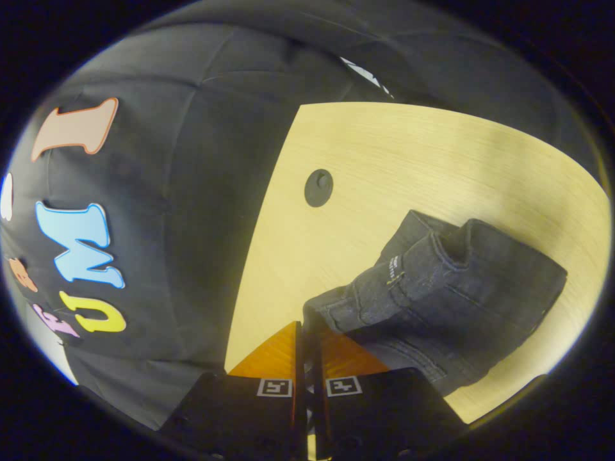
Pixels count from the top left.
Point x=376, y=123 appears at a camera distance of 9.0 in.
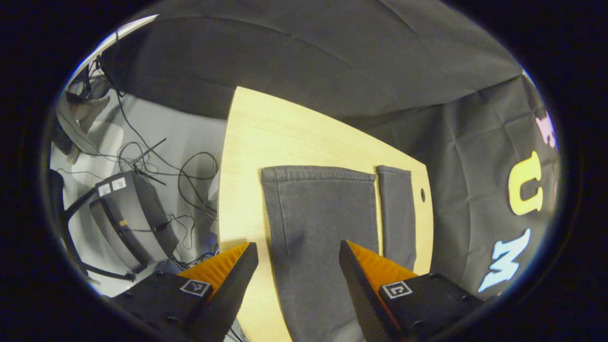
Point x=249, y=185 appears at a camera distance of 7.6 in.
